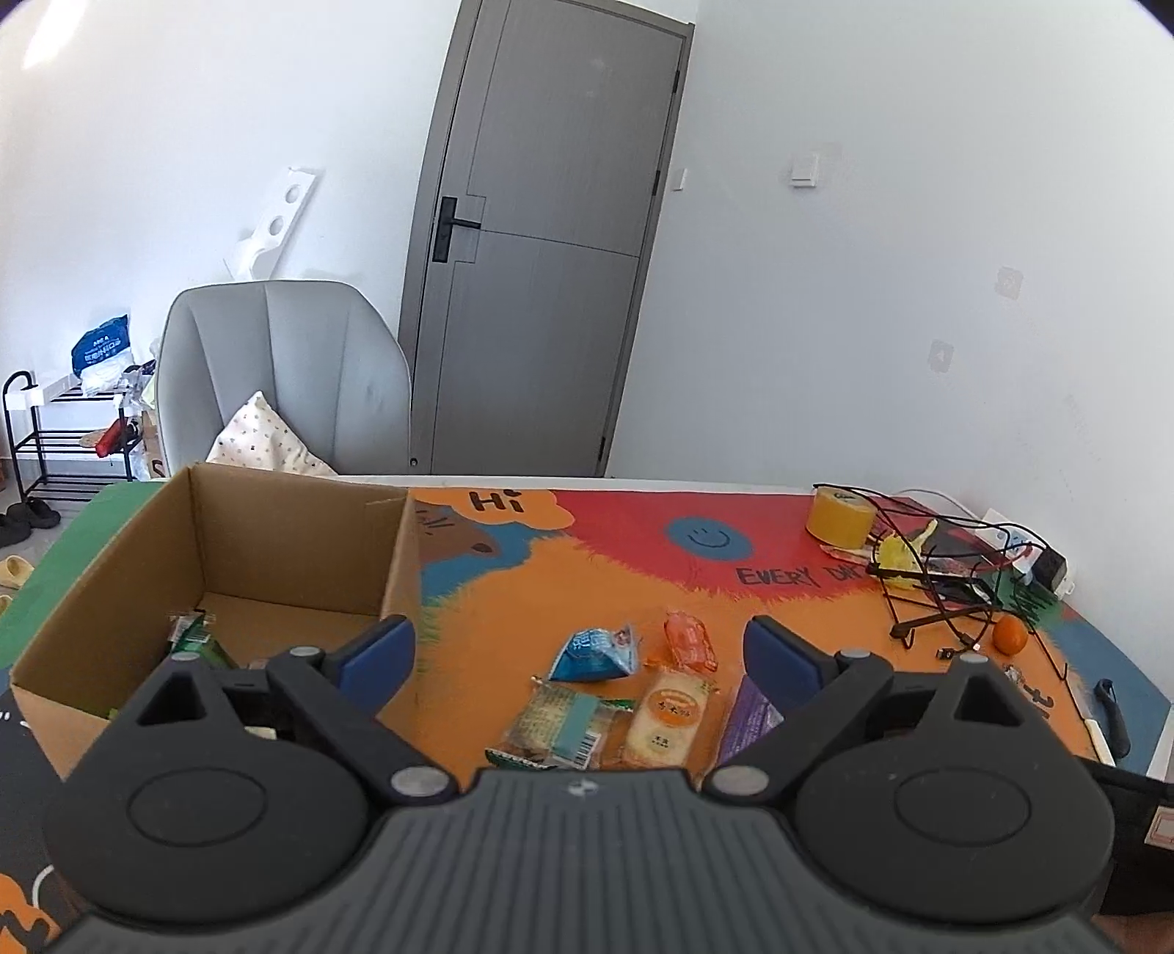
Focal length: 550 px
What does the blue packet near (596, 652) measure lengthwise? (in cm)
4.8 cm

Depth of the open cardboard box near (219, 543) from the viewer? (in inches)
11.2 in

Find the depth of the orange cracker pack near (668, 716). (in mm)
273 mm

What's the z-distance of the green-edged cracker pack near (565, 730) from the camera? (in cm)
25.5 cm

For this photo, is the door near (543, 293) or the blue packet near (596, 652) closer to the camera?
the blue packet

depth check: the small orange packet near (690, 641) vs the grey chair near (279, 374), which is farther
the grey chair

